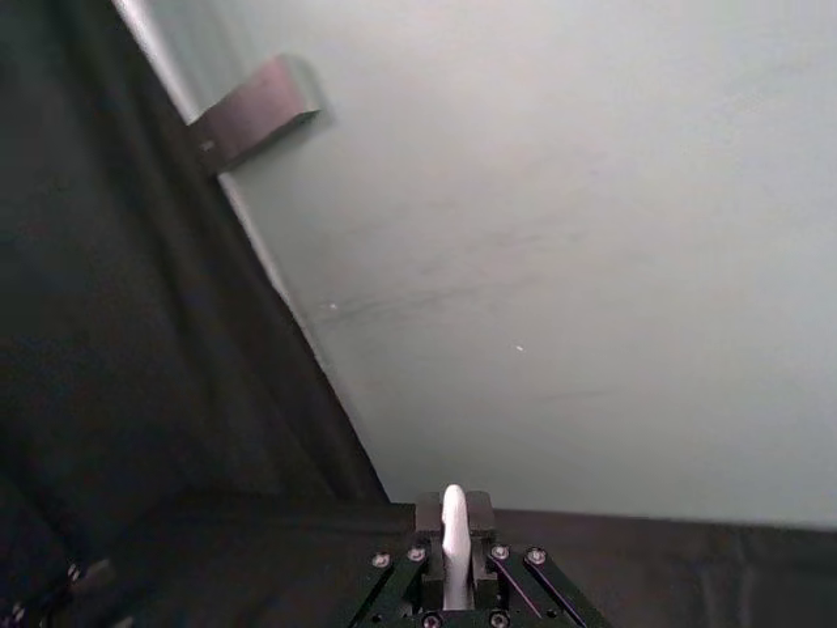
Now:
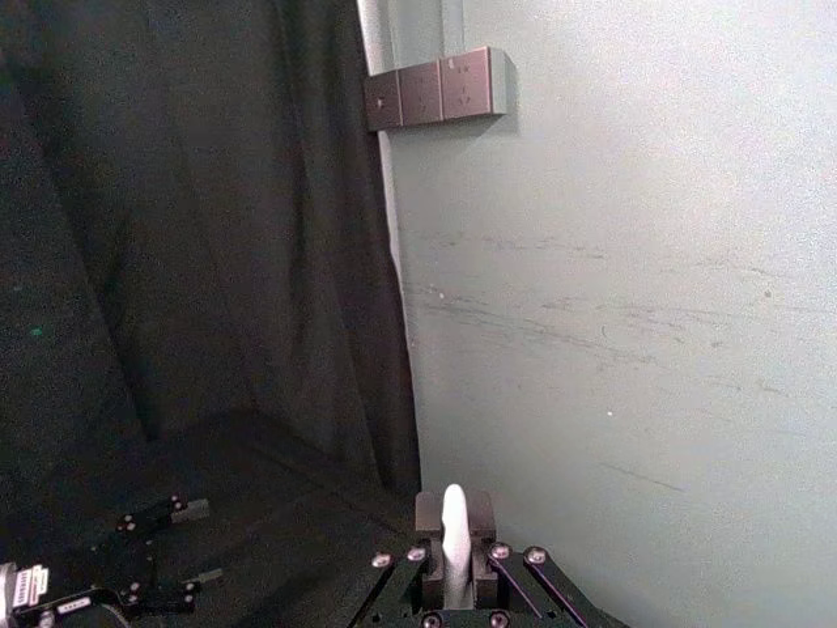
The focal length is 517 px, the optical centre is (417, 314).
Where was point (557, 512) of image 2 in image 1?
[518, 468]
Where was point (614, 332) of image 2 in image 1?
[490, 268]
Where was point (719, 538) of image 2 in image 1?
[659, 421]
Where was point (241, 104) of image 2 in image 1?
[68, 185]
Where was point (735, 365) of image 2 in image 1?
[598, 249]
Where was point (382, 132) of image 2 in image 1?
[224, 174]
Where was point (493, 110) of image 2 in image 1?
[307, 109]
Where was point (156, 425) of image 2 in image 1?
[81, 540]
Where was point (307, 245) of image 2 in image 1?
[186, 302]
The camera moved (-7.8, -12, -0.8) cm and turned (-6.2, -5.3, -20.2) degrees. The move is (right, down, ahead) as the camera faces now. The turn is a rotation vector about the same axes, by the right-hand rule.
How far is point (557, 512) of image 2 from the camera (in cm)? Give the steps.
Same point in image 1: (518, 468)
Lens distortion: small
Corrected for the turn = (518, 468) rotated by (6.2, 5.3, 20.2) degrees = (514, 445)
Shift in y = 445 − 512 = -67 px
Pixels from centre = 445 − 314 = 131 px
Depth = (focal length × move down − pixels from centre × move ahead) / shift = (517 × (-12) − 131 × (-0.8)) / (-67) = (-6204 − (-104.8)) / (-67) = -6099.2 / (-67) = 91.0 cm
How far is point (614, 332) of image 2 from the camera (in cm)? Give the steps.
Same point in image 1: (490, 268)
Lens distortion: small
Corrected for the turn = (490, 268) rotated by (6.2, 5.3, 20.2) degrees = (562, 248)
Shift in y = 248 − 332 = -84 px
Pixels from centre = 248 − 314 = -66 px
Depth = (focal length × move down − pixels from centre × move ahead) / shift = (517 × (-12) − (-66) × (-0.8)) / (-84) = (-6204 − 52.8) / (-84) = -6256.8 / (-84) = 74.5 cm
